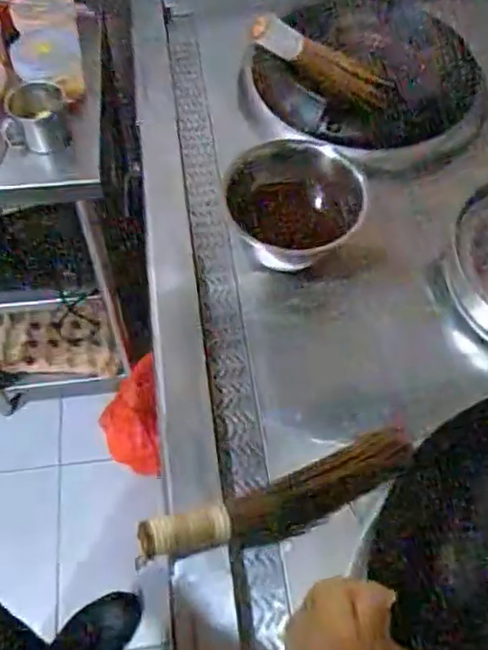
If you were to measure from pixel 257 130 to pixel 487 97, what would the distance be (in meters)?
0.40

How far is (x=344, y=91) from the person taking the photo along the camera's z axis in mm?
1093

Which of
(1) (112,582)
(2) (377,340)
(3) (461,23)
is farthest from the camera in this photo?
(1) (112,582)

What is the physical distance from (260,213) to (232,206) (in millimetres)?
51

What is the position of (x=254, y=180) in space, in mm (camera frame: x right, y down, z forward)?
(16, -225, 1005)

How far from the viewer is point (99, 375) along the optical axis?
1.54 m

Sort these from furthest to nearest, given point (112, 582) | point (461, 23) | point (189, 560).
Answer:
1. point (112, 582)
2. point (461, 23)
3. point (189, 560)

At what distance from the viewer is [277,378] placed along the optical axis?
1130mm

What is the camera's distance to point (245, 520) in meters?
0.80

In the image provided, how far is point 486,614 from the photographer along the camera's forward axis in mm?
719

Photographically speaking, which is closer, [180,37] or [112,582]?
[180,37]

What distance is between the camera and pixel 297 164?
38.44 inches

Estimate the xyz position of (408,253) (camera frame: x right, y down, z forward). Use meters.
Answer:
(0.284, -0.125, 1.134)

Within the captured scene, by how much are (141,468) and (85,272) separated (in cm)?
49.4

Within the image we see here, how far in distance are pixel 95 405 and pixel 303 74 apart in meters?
0.90

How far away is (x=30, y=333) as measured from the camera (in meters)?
1.52

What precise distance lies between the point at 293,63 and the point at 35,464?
1092 mm

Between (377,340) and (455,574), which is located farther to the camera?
(377,340)

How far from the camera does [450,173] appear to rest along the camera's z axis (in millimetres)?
1074

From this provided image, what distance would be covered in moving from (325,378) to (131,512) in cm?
64.9

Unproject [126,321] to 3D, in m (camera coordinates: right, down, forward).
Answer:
(-0.265, -0.010, 1.481)

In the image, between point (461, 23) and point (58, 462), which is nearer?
point (461, 23)

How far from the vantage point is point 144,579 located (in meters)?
1.46
